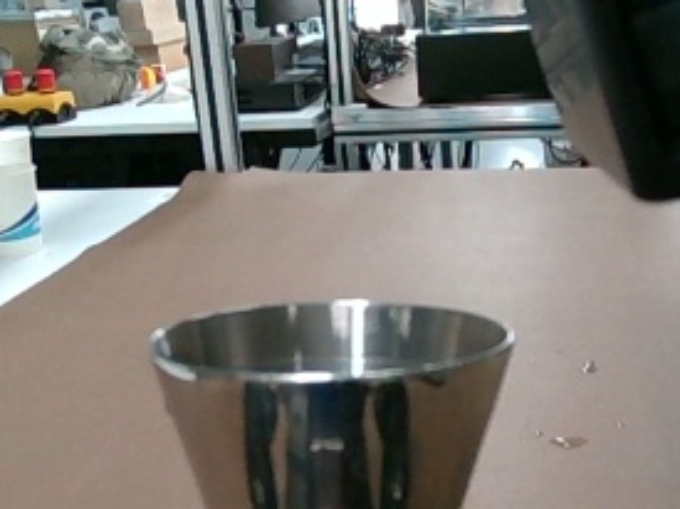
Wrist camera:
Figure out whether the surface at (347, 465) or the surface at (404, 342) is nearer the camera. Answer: The surface at (347, 465)
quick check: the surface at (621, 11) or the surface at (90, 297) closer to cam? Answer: The surface at (621, 11)
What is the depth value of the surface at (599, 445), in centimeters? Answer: 49.8 centimeters
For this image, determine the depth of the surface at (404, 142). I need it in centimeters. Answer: 181.3 centimeters
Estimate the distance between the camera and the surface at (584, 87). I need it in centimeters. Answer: 18.5 centimeters
